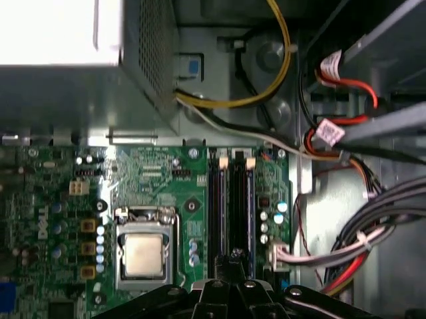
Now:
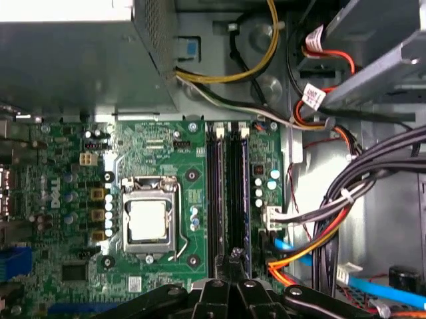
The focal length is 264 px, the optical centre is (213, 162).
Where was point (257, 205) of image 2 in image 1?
[263, 241]
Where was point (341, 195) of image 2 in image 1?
[357, 239]
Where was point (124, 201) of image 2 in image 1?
[118, 234]
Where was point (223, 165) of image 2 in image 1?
[226, 195]
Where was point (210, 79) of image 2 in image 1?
[213, 103]
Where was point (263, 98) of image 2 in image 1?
[270, 122]
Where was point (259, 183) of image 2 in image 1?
[264, 217]
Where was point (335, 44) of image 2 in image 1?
[352, 70]
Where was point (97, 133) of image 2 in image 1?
[89, 159]
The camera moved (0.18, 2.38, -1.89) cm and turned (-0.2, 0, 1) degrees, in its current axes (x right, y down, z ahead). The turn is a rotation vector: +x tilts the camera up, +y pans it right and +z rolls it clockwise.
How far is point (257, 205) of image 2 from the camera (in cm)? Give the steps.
In image 1: (263, 241)
Lens distortion: small
Corrected for the turn = (263, 241) rotated by (0.2, 0, -1) degrees = (264, 239)
Parallax in y = 239 − 205 = 34 px
Pixels from centre = 239 − 162 = 77 px
Depth = (focal length × move down − pixels from centre × move ahead) / parallax = (264 × 2.38 − 77 × (-1.89)) / 34 = (628.32 − (-145.53)) / 34 = 773.85 / 34 = 22.8 cm
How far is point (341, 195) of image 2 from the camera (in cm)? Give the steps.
In image 1: (357, 239)
Lens distortion: small
Corrected for the turn = (357, 239) rotated by (0.2, 0, -1) degrees = (358, 235)
Parallax in y = 235 − 195 = 40 px
Pixels from centre = 235 − 162 = 73 px
Depth = (focal length × move down − pixels from centre × move ahead) / parallax = (264 × 2.38 − 73 × (-1.89)) / 40 = (628.32 − (-137.97)) / 40 = 766.29 / 40 = 19.2 cm
